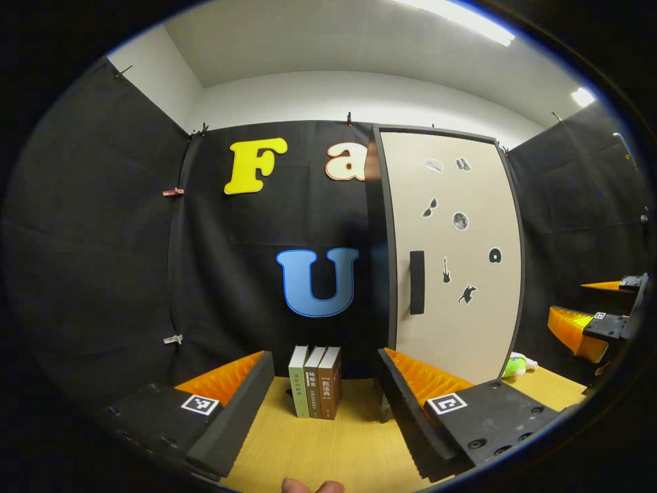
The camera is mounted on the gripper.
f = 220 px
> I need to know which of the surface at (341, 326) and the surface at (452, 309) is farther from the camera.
The surface at (341, 326) is further away.
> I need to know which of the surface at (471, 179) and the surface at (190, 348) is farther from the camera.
The surface at (190, 348) is further away.
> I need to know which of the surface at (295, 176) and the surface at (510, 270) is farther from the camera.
The surface at (295, 176) is further away.
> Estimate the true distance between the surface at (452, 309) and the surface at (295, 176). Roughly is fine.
Approximately 82 cm.
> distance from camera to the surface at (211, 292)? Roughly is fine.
Estimated at 79 cm.
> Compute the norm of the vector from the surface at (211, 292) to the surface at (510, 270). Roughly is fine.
They're about 101 cm apart.
